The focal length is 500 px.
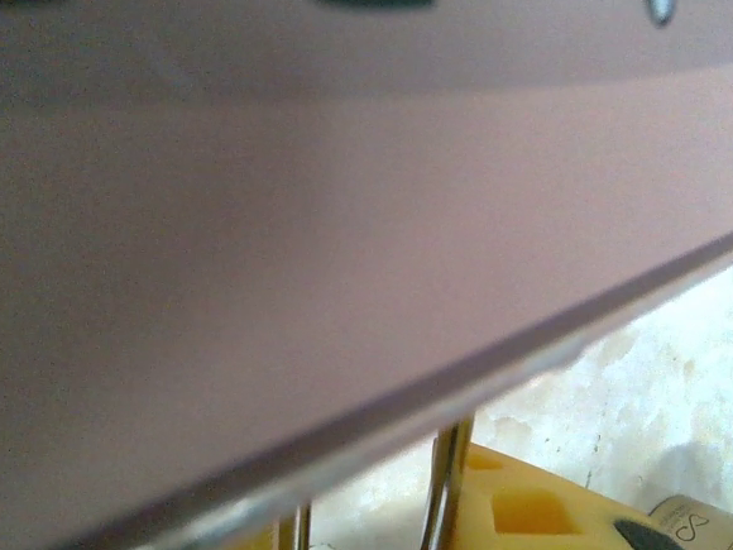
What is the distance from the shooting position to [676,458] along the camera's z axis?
22.6cm

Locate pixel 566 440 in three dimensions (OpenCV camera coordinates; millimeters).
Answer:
(71, 59, 177)

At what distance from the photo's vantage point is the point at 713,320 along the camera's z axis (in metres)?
0.240

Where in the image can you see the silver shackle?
(445,482)

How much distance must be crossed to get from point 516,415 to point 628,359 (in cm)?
6.8

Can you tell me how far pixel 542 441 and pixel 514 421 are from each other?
1.8cm

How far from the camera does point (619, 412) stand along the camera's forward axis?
19.6 centimetres

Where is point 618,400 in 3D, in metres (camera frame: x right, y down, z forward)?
(0.099, 0.049, 0.195)

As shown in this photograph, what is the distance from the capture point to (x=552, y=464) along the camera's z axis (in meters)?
0.173

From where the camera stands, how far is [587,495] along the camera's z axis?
71 mm

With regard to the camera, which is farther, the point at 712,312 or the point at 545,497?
the point at 712,312

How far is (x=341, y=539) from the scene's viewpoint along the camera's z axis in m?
0.124

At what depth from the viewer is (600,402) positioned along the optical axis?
188 mm

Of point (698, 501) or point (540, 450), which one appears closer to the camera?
point (540, 450)

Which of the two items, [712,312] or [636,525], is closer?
[636,525]

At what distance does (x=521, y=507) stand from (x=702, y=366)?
0.214 m

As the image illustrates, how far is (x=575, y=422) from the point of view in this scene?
17.9cm
